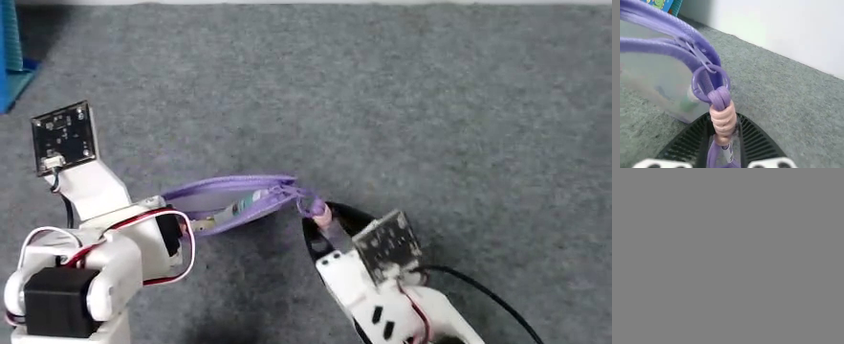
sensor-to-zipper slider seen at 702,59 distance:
105 millimetres
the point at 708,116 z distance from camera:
122 millimetres
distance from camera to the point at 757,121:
297 millimetres
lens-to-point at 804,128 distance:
296 millimetres
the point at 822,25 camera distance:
396 millimetres
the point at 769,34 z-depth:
480 millimetres
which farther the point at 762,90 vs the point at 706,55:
the point at 762,90
